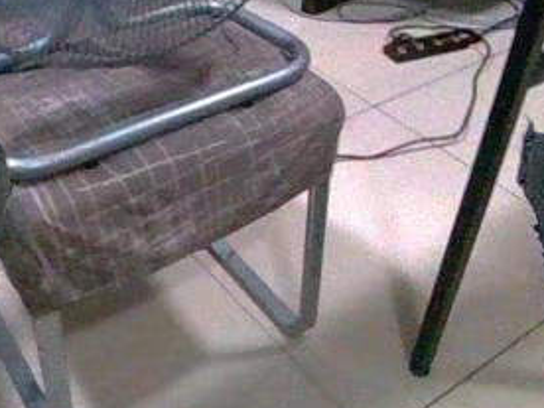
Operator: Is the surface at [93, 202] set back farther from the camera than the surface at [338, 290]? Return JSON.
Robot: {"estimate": false}
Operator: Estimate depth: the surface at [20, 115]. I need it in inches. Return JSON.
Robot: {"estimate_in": 30.4}
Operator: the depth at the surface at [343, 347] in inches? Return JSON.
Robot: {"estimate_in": 41.2}
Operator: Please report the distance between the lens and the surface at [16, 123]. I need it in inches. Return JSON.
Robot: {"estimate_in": 30.0}
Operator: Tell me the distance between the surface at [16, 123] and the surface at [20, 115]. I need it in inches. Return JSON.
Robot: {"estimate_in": 0.5}
